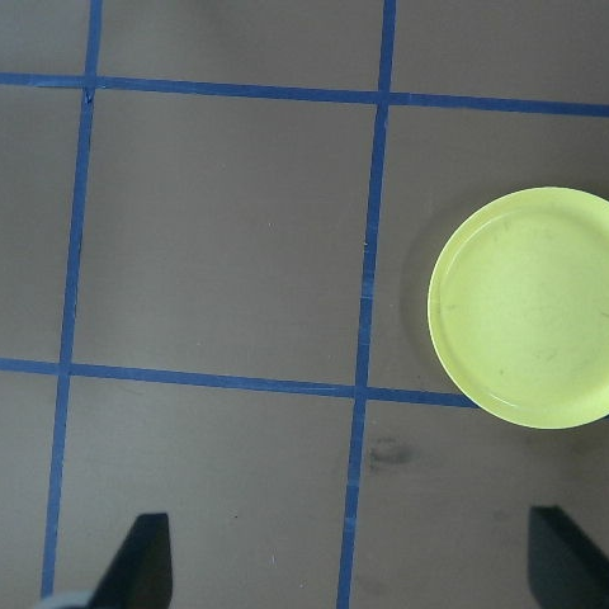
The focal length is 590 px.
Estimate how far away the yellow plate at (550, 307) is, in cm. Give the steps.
True span ≈ 18.6 cm
Opposite edges: (550, 187), (550, 428)
Apparent span = 428 − 187 = 241 px
Distance = focal length × true span ÷ apparent span = 590 × 18.6 ÷ 241 = 45.5 cm
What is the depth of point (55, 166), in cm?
48.4
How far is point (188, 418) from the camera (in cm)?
47.9
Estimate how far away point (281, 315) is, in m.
0.475
